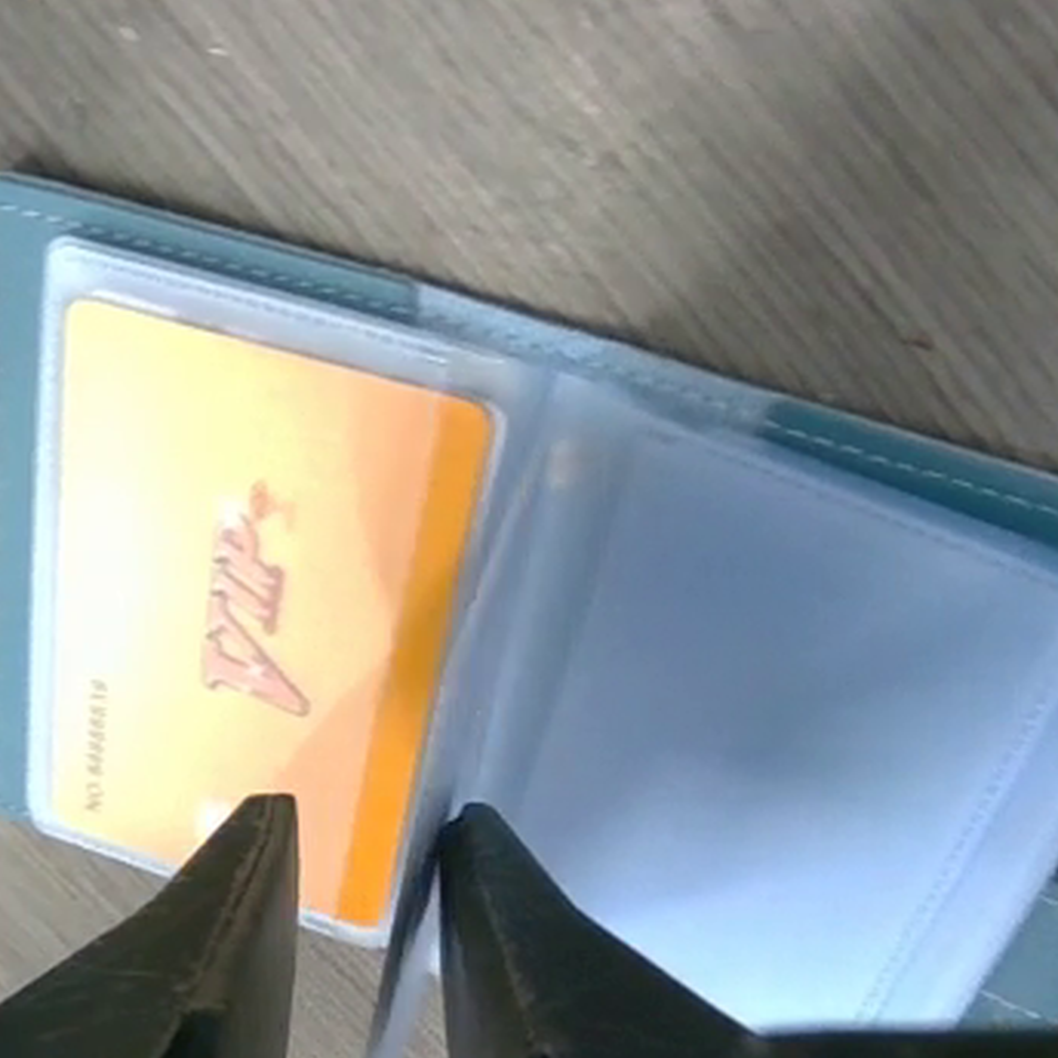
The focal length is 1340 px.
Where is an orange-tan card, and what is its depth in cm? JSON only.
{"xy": [272, 478], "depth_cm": 16.5}
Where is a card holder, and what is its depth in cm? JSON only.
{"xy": [588, 401], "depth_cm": 15.2}
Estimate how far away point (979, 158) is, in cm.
13.1
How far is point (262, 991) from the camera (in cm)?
11.7
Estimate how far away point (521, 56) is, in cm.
14.1
